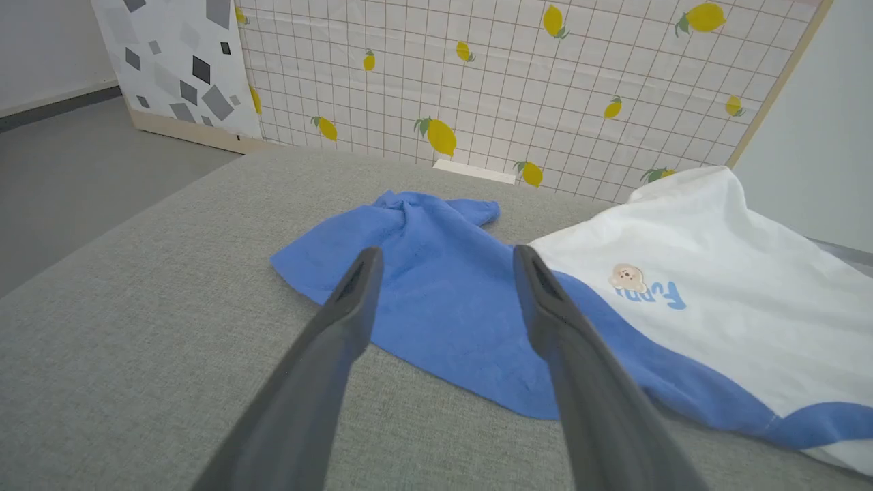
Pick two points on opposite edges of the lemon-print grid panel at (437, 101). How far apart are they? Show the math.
Actual span ≈ 125.3 cm
Endpoints: (260, 101), (764, 101)
Span in pixels = 764 − 260 = 504 px
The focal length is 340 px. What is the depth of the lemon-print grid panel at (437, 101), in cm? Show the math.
Distance from the camera = focal length × actual span ÷ span in pixels = 340 × 125.3 ÷ 504 = 84.5 cm
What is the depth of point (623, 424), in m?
0.06
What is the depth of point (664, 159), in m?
0.79
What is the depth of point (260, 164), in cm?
38.0
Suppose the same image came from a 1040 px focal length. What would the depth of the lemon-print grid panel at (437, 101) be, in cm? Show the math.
Distance from the camera = focal length × actual span ÷ span in pixels = 1040 × 125.3 ÷ 504 = 258.6 cm
